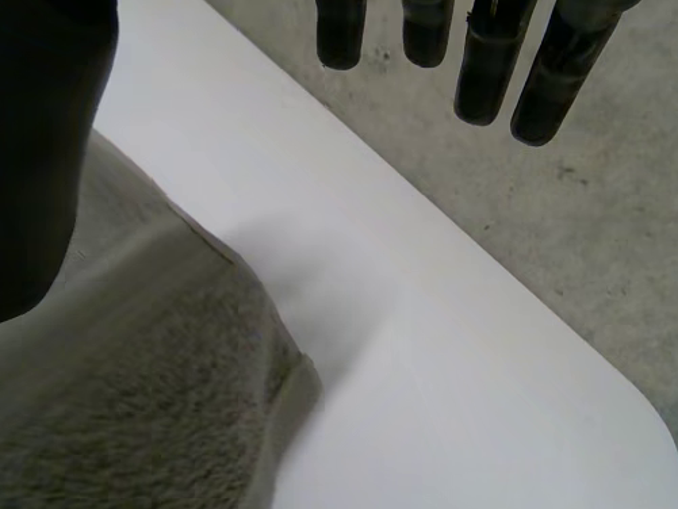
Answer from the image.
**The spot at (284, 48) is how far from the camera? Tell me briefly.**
The spot at (284, 48) sits about 546mm away.

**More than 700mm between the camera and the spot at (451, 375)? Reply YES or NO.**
NO

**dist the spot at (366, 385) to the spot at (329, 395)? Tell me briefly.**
Straight line: 29mm.

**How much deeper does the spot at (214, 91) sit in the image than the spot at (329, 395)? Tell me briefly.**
The spot at (214, 91) is 170mm farther back.

